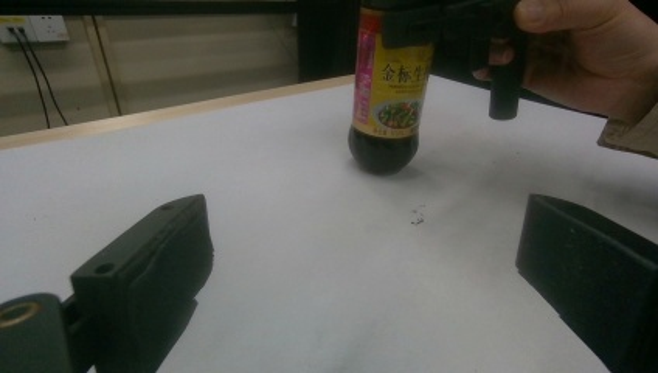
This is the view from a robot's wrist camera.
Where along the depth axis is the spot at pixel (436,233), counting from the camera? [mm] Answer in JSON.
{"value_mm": 249}

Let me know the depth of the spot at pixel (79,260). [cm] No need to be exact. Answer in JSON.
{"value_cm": 21}

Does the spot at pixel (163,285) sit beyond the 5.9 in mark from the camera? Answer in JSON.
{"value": false}

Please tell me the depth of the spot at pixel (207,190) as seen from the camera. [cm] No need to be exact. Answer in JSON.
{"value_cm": 28}

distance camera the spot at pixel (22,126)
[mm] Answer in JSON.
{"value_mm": 1149}

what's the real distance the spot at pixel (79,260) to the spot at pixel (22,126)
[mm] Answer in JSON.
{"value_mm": 1327}

